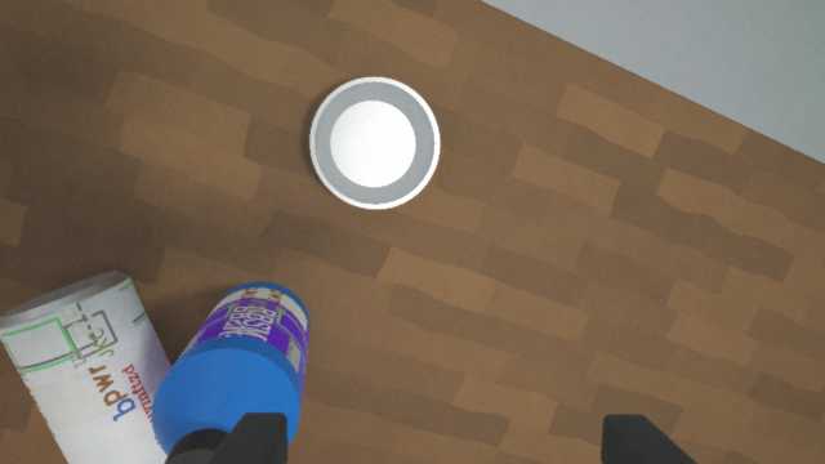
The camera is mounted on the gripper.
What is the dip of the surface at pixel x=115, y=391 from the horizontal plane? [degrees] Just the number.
32
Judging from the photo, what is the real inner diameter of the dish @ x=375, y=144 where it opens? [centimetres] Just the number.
7.4
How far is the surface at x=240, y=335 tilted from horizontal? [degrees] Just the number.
90
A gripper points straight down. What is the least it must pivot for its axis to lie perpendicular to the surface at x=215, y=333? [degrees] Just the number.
90
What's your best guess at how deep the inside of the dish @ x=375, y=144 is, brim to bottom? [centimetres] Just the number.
2.1
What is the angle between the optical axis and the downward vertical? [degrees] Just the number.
14
